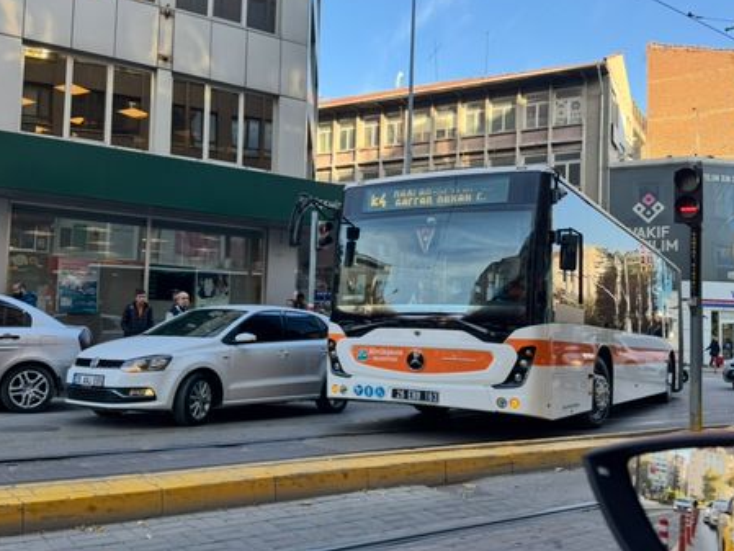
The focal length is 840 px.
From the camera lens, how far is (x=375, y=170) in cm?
5034

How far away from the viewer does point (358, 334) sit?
9.97m

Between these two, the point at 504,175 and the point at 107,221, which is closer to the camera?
the point at 504,175

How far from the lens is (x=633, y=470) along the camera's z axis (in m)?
2.02

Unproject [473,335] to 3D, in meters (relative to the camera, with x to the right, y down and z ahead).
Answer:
(1.16, 0.66, 9.20)

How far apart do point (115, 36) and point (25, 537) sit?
15502 millimetres

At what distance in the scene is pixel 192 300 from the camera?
20.0 m

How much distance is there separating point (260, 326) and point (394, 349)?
2486 mm

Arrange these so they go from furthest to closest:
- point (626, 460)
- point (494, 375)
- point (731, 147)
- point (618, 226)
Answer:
1. point (731, 147)
2. point (618, 226)
3. point (494, 375)
4. point (626, 460)

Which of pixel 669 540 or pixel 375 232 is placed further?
pixel 375 232

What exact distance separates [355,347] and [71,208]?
10.4 meters

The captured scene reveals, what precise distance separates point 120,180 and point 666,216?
3536 cm

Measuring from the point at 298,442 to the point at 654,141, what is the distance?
194 feet

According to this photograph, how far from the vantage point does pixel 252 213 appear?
19338 mm

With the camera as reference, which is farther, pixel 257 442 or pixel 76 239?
pixel 76 239

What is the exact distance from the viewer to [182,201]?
18352 mm

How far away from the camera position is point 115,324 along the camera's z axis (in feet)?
62.0

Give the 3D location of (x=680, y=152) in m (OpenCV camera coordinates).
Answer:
(23.02, -8.99, 61.51)

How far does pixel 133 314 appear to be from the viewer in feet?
49.5

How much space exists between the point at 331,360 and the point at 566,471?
3.28m

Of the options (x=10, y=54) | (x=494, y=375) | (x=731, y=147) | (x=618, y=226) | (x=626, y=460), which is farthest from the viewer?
(x=731, y=147)

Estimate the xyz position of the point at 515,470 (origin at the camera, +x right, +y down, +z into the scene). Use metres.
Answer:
(1.43, 1.87, 8.07)

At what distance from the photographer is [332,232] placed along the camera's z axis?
1073 centimetres
